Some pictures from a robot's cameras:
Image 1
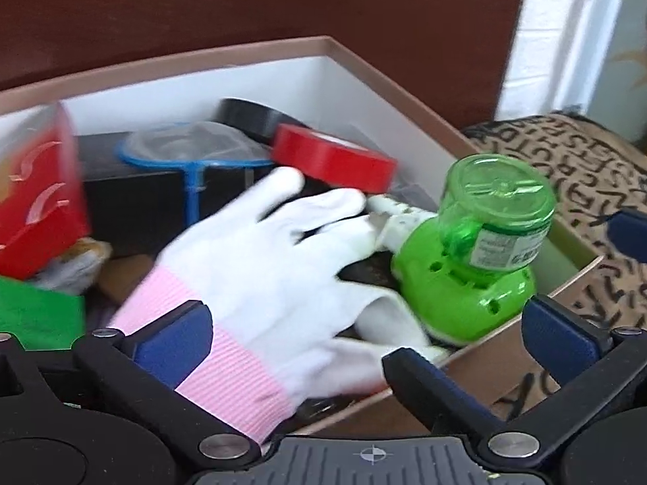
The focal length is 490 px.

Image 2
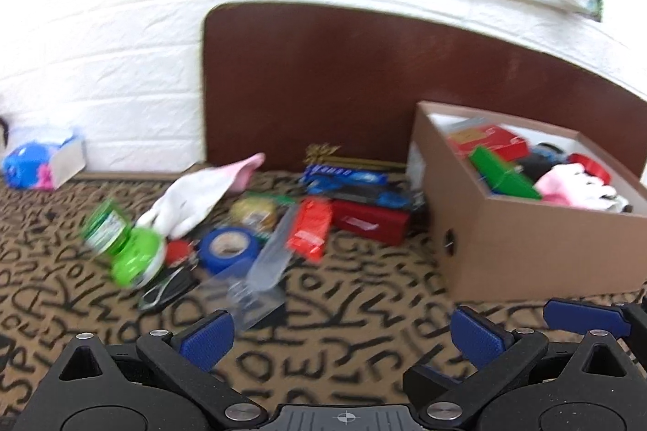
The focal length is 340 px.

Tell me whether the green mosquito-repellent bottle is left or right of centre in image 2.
Left.
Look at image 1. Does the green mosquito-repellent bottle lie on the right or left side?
Right.
